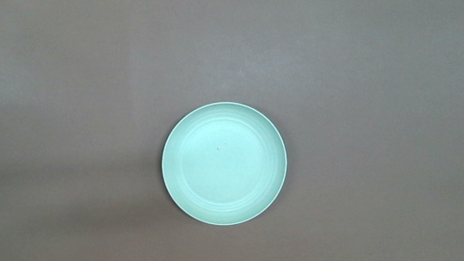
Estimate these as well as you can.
how wide the green plate is (mm)? Reply in plain English.
In reality, the green plate is 225 mm wide.

From the camera, how far is the green plate (mm)? Reply in plain English.
The scene depth at the green plate is 626 mm.

